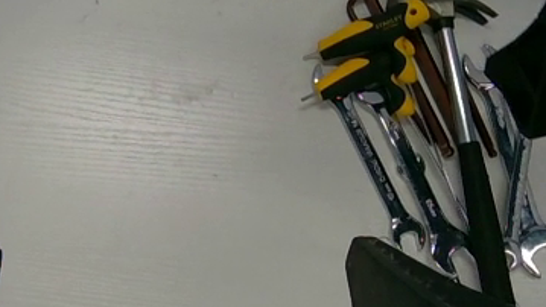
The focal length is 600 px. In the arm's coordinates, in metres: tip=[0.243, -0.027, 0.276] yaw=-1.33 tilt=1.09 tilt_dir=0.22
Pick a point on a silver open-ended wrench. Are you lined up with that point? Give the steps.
Silver open-ended wrench: at (539, 237)
Going straight down, the gripper lands at: (164, 283)
Gap right in the picture ≈ 0.263 m
Gap up in the picture ≈ 0.034 m
Picture right, in the arm's axes = (cos(yaw), sin(yaw)) = (cos(-1.33), sin(-1.33)) = (0.238, -0.971)
Picture up, in the arm's axes = (-sin(yaw), cos(yaw)) = (0.971, 0.238)
Move = gap right * picture right + gap up * picture up = 0.263 * (0.238, -0.971) + 0.034 * (0.971, 0.238) = (0.096, -0.247) m
Target = tip + move = (0.243, -0.027) + (0.096, -0.247) = (0.339, -0.274) m
Length of the move = sqrt(0.096^2 + (-0.247)^2) = 0.265 m
Lined up (within 0.02 m)? 0.265 >= 0.02, so no
